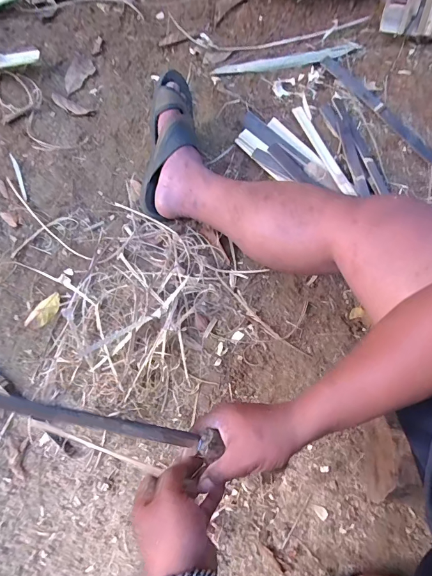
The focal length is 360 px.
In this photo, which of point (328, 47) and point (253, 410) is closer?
point (253, 410)

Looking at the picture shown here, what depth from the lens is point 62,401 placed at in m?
0.655

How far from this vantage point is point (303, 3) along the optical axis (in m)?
0.896

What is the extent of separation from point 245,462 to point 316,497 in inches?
12.20

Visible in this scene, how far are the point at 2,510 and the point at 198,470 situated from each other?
0.440 metres

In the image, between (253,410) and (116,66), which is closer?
(253,410)

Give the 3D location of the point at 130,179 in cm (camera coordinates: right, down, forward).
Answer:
(-17.3, -21.7, 80.1)

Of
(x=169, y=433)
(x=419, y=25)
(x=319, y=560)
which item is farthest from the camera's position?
(x=419, y=25)

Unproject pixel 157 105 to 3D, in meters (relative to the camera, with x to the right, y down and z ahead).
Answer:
(-0.102, -0.327, 0.715)

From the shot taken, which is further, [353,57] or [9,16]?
[9,16]

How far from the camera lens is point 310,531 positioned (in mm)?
534

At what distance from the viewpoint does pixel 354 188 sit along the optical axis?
0.722m

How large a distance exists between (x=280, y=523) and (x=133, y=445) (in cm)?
27.9

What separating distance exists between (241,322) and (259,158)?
0.345m

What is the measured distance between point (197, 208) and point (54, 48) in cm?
58.4

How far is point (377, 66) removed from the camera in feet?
2.637

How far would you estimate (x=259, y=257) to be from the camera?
1.967 feet

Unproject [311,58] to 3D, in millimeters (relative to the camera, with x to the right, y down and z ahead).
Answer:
(215, -493, 834)

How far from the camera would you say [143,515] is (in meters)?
0.312

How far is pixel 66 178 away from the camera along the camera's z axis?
819mm

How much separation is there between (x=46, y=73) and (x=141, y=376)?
2.437 feet

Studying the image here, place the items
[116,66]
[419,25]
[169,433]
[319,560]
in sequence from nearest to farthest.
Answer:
[169,433] → [319,560] → [419,25] → [116,66]

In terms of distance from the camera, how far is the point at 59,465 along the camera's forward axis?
0.615 m
